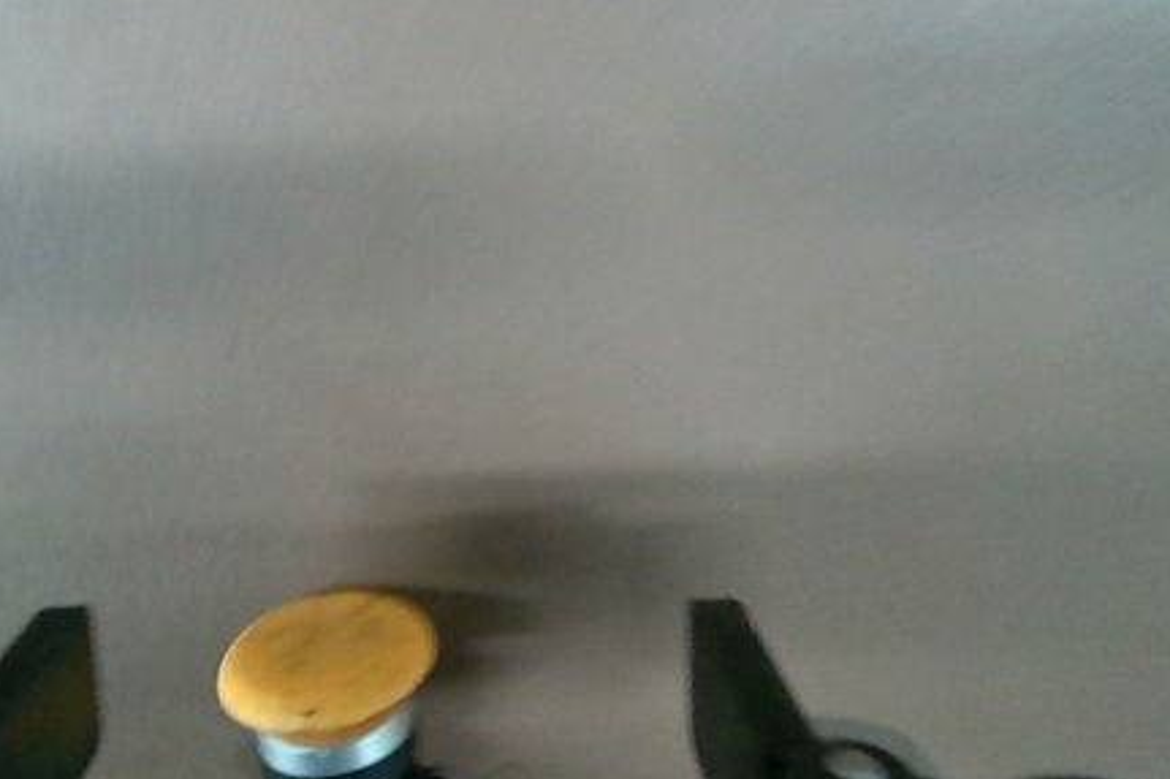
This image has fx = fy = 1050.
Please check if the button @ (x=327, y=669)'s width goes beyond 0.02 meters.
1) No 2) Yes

2

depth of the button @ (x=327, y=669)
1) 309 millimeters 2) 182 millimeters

2

